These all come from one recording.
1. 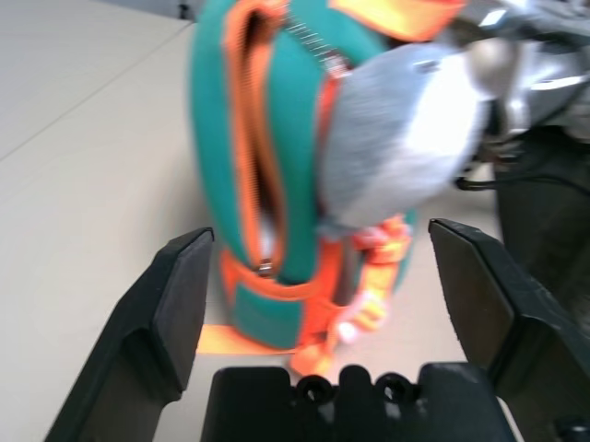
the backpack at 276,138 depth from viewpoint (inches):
7.3
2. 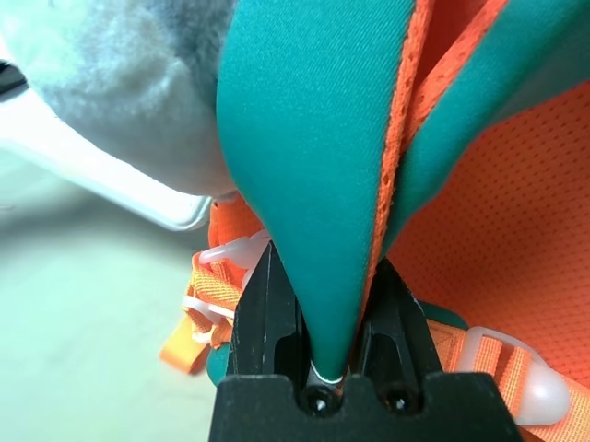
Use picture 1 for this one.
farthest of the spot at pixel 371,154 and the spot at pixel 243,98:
spot at pixel 243,98
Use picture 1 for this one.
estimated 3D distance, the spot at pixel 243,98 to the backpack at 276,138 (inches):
1.1
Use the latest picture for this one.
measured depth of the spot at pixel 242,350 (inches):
3.0
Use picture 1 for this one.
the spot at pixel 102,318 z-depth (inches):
11.8
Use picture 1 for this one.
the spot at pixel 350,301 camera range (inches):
10.0
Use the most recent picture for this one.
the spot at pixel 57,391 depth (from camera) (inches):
9.7
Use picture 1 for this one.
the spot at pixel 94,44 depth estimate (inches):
24.8
